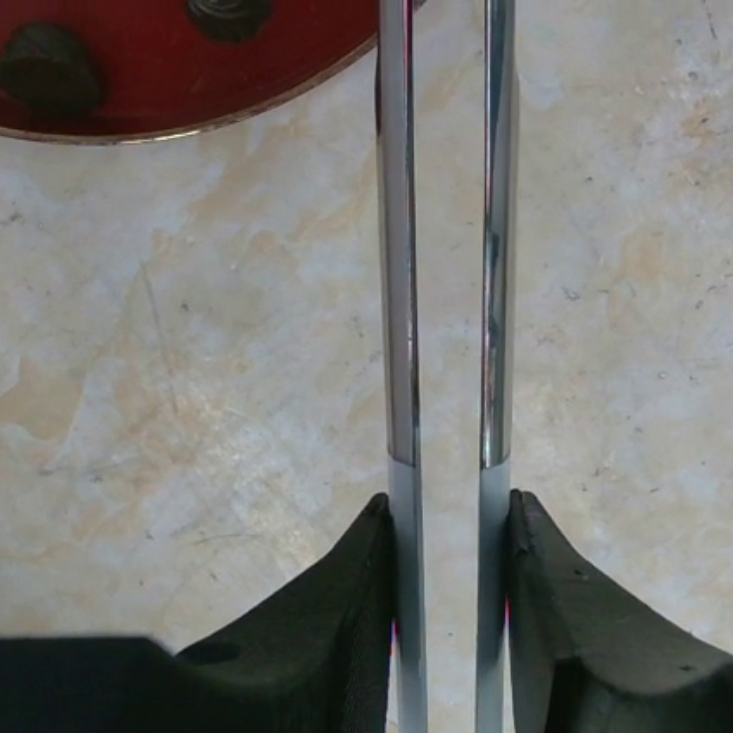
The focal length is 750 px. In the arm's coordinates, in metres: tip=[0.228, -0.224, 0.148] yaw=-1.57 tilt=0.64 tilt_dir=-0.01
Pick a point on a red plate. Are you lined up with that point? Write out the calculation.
Red plate: pixel (190, 85)
Going straight down, the gripper lands at: (451, 384)
Error right in the image ≈ -0.088 m
Error up in the image ≈ 0.103 m
Image right, in the arm's axes = (cos(yaw), sin(yaw)) = (cos(-1.57), sin(-1.57)) = (0.001, -1.000)
Image up, in the arm's axes = (-sin(yaw), cos(yaw)) = (1.000, 0.001)
Move = error right · image right + error up · image up = -0.088 · (0.001, -1.000) + 0.103 · (1.000, 0.001) = (0.103, 0.088) m
Goal = tip + move = (0.228, -0.224) + (0.103, 0.088) = (0.331, -0.136) m
Distance to move = √(0.103² + 0.088²) = 0.135 m
Lined up (within 0.02 m)? 0.135 ≥ 0.02, so no
